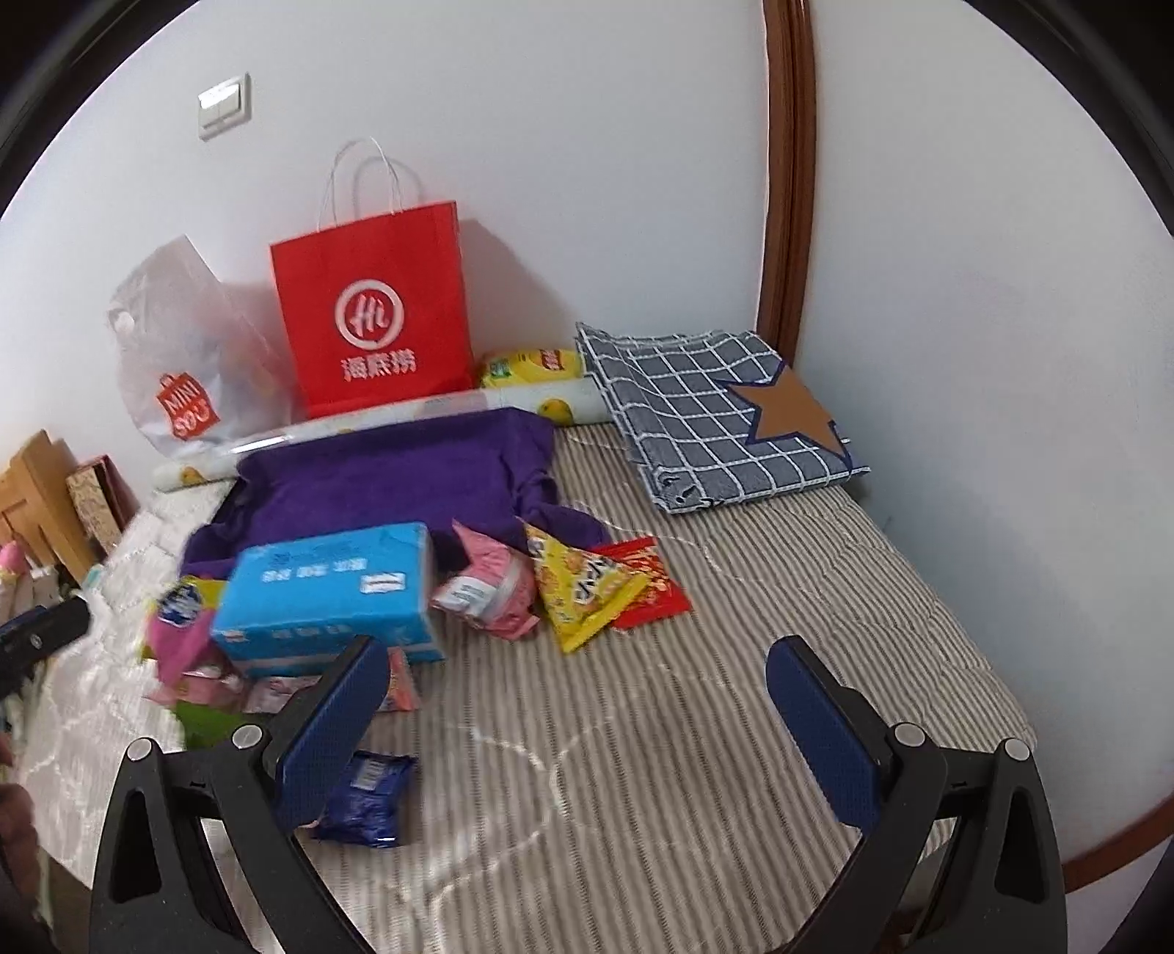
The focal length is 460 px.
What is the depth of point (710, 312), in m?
0.640
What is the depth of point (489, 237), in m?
0.517
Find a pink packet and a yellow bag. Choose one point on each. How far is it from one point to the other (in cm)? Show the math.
Pink packet: at (489, 588), depth ≈ 27.1 cm
Yellow bag: at (580, 588), depth ≈ 28.9 cm
Gap in the image plane ≈ 5.6 cm
Depth gap = 28.9 − 27.1 = 1.8 cm
Total distance = √(gap in the image plane² + depth gap²) = √(5.6² + 1.8²) = 5.9 cm
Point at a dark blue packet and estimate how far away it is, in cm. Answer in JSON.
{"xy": [364, 800], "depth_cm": 18.0}
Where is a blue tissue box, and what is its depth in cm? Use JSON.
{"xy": [331, 588], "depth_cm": 24.8}
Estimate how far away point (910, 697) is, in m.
0.235
